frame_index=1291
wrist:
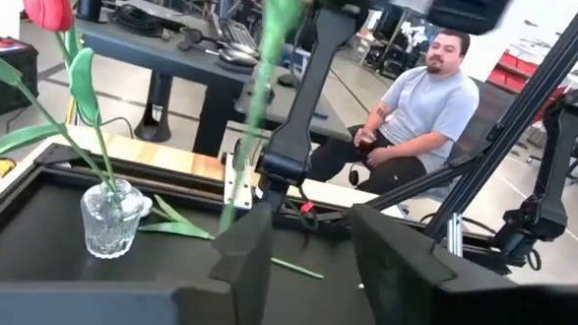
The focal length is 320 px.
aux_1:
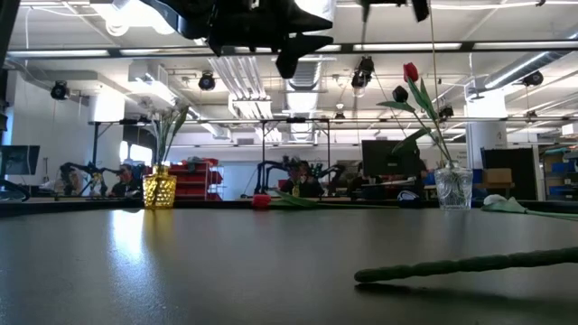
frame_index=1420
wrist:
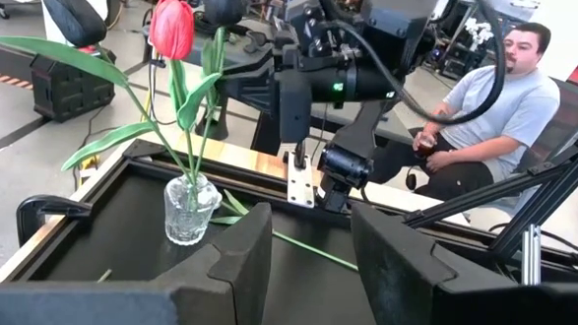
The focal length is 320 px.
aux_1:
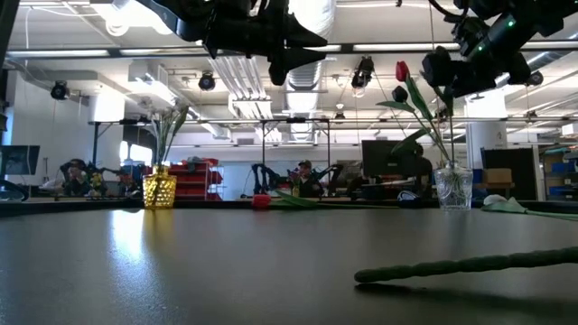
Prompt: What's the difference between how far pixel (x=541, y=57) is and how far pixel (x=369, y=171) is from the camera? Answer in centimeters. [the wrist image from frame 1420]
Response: 96.1 cm

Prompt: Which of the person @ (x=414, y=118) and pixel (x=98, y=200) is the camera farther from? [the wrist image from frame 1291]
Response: the person @ (x=414, y=118)

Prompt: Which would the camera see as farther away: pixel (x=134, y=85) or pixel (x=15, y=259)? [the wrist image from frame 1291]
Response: pixel (x=134, y=85)

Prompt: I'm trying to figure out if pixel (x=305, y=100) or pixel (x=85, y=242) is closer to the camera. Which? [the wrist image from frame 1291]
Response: pixel (x=85, y=242)

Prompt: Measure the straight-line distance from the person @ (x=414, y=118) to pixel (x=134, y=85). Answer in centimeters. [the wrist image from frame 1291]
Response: 230.4 cm

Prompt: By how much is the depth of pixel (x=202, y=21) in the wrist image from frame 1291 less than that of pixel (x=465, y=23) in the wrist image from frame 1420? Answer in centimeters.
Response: 311.7 cm

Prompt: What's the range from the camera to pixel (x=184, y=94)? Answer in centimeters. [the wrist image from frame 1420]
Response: 29.7 cm

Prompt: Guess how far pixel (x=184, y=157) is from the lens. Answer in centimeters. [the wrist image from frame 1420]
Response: 59.0 cm

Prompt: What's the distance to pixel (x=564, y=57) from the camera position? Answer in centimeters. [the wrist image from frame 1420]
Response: 365.8 cm

